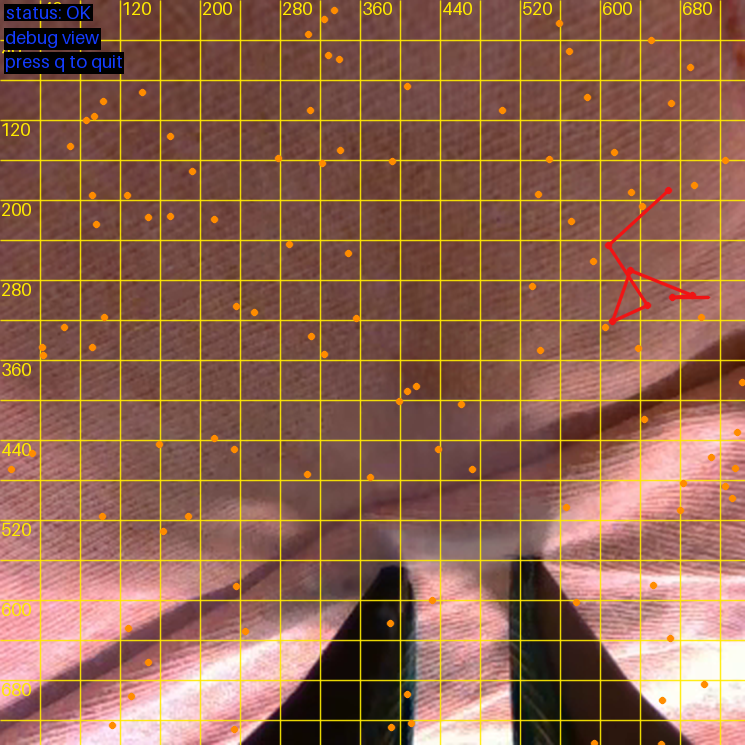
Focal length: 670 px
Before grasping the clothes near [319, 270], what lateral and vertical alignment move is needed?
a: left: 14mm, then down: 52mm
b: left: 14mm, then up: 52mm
b: left: 14mm, then up: 52mm

